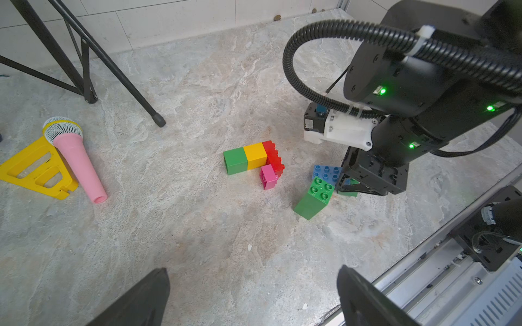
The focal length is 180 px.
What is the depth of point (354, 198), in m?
0.332
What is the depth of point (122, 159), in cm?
34.2
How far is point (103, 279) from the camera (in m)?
0.255
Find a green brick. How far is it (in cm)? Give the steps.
Pixel: (236, 162)
Endpoints: (233, 149), (238, 172)
Apparent size = √((238 − 233)² + (172 − 149)²) = 24 px
Actual size ≈ 4.0 cm
Depth = focal length × actual size / apparent size = 180 × 4.0 / 24 = 30.0 cm
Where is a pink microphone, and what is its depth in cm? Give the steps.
Pixel: (62, 130)
Endpoints: (52, 117), (103, 188)
Apparent size = √((103 − 52)² + (188 − 117)²) = 87 px
Actual size ≈ 15.0 cm
Depth = focal length × actual size / apparent size = 180 × 15.0 / 87 = 31.0 cm
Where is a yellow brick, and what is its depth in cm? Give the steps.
Pixel: (254, 151)
Endpoints: (247, 158), (266, 153)
Apparent size = √((266 − 247)² + (158 − 153)²) = 20 px
Actual size ≈ 3.6 cm
Depth = focal length × actual size / apparent size = 180 × 3.6 / 20 = 32.4 cm
